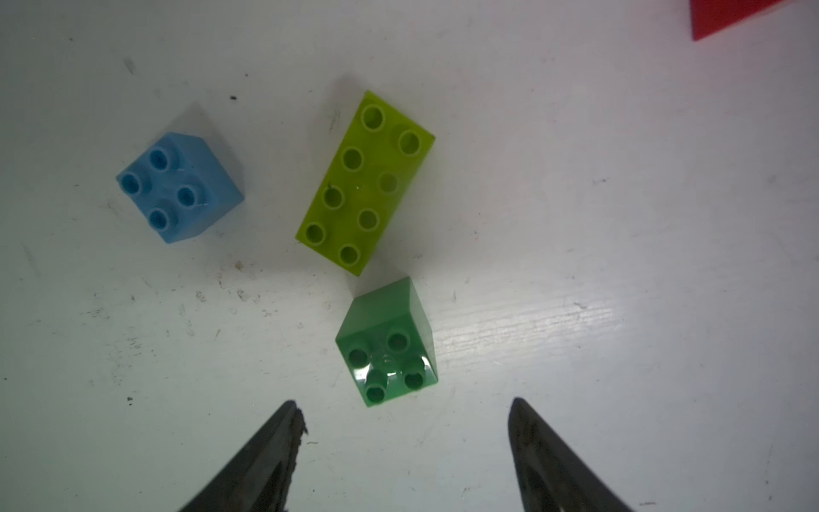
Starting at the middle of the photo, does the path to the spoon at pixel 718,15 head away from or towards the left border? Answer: away from
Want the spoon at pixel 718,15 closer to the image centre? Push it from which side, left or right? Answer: right
